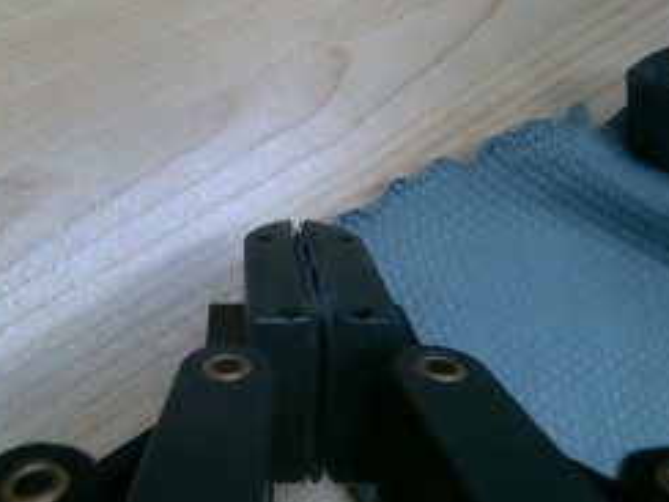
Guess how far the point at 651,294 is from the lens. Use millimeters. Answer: Around 137 millimeters.
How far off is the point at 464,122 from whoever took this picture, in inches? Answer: Around 6.1 inches.
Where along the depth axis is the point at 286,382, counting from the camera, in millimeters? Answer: Around 76 millimeters.
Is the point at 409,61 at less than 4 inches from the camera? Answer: No.
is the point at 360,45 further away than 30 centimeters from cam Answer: No.
